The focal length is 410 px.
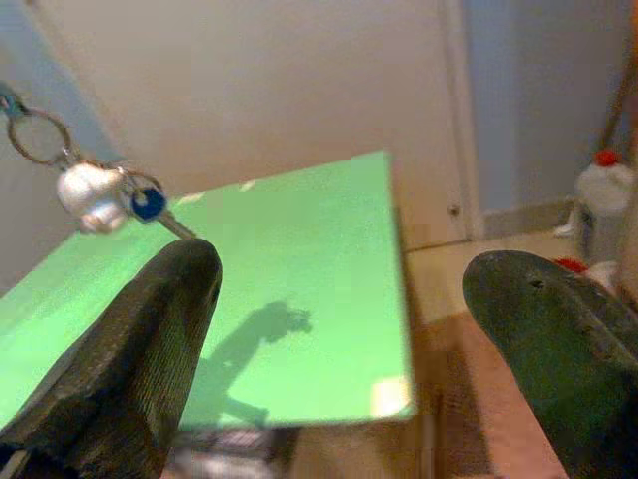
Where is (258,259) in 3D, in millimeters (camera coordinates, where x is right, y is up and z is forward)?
(-73, -29, 485)

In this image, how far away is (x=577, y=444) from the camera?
0.070 meters

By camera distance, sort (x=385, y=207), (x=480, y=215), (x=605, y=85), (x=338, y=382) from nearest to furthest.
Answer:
(x=338, y=382) → (x=385, y=207) → (x=605, y=85) → (x=480, y=215)

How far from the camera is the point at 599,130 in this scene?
945mm

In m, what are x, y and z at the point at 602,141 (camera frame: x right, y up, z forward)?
(0.673, 0.226, 0.942)

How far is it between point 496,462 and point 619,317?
791 millimetres

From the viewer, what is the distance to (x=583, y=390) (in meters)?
0.066

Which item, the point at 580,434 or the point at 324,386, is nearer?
the point at 580,434

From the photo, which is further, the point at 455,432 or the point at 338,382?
the point at 455,432

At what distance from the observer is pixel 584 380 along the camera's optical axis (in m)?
0.065

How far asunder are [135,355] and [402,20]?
97.2cm

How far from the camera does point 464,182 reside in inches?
41.79

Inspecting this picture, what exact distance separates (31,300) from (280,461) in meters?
0.489

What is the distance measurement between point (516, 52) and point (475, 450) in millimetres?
827

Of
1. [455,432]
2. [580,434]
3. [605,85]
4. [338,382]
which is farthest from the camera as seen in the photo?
[605,85]

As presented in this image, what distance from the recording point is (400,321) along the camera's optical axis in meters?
0.352

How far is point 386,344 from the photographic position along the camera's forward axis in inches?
13.24

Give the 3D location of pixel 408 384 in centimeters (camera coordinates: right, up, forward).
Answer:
(6.8, -11.2, 30.2)

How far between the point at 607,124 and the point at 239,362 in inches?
39.24

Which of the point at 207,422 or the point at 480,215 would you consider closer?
the point at 207,422

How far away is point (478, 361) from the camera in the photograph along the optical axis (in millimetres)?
858

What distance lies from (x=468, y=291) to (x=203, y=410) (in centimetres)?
29.4

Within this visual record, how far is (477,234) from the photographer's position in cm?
114.1
